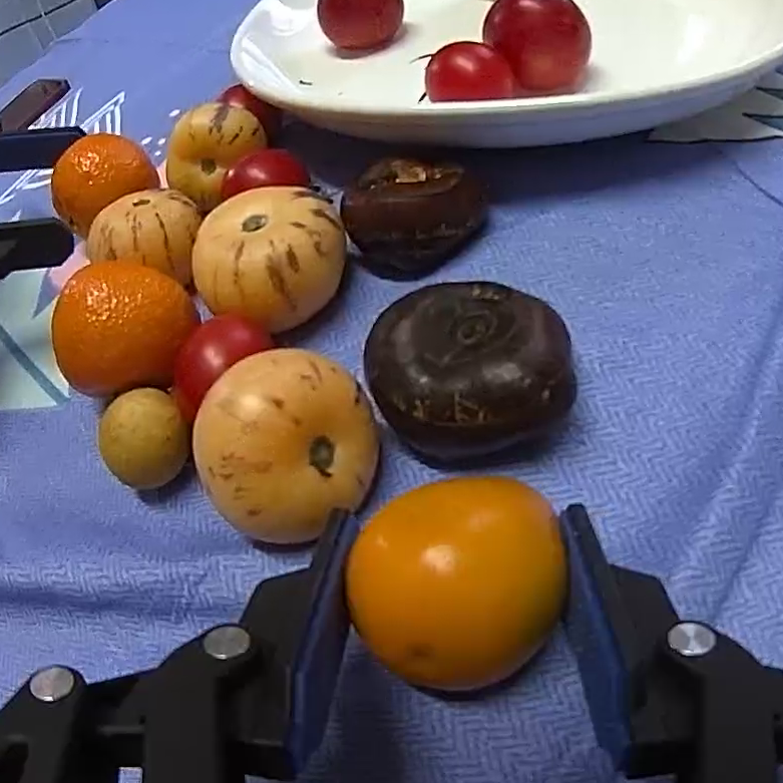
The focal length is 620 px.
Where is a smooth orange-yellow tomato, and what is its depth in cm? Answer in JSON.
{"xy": [455, 571], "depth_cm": 9.3}
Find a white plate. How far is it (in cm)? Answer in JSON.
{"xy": [695, 10], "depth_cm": 23.6}
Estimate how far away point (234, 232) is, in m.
0.160
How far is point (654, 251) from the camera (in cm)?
16.4
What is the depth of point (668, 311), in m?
0.151
